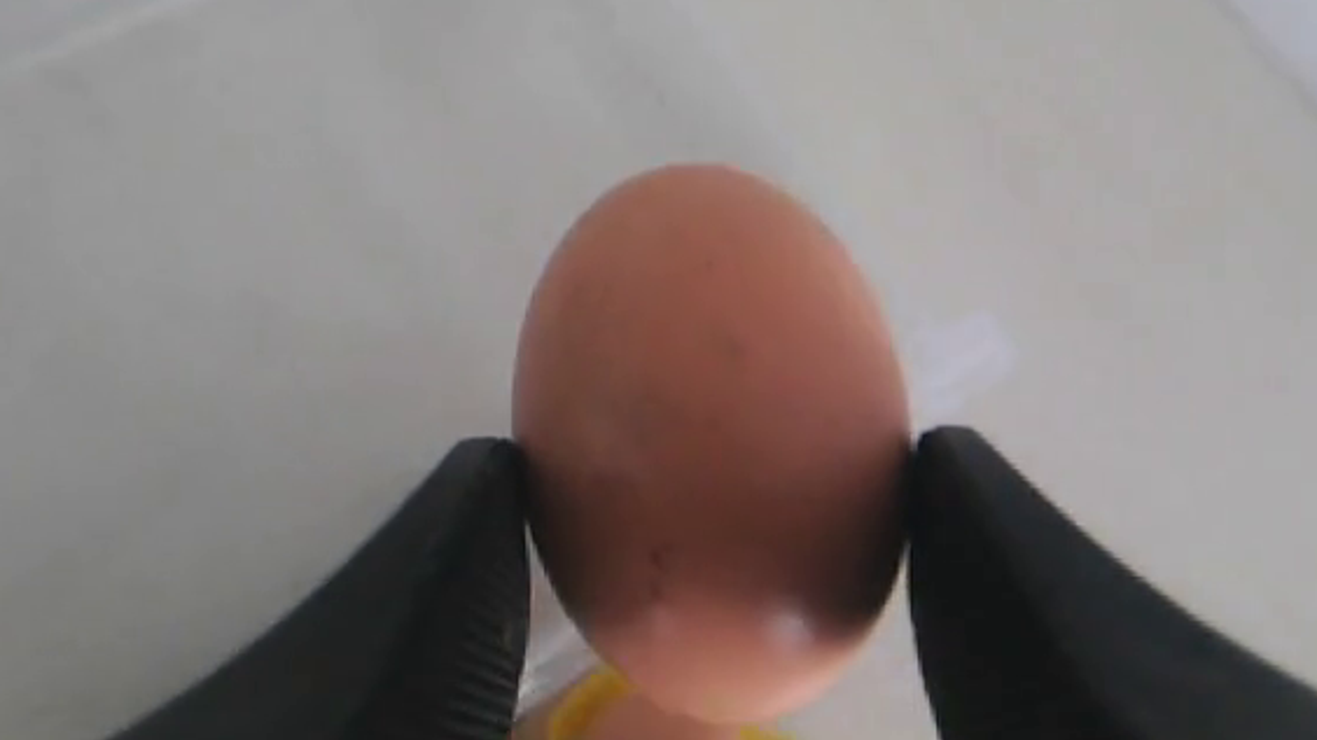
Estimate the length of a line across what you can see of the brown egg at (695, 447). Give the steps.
True size ~ 3.8 cm
Endpoints: (530, 478), (906, 408)
Size in the image = sqrt((906 - 530)**2 + (478 - 408)**2) = 382 px
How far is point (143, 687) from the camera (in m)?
0.320
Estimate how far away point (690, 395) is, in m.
0.104
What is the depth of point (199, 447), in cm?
33.8
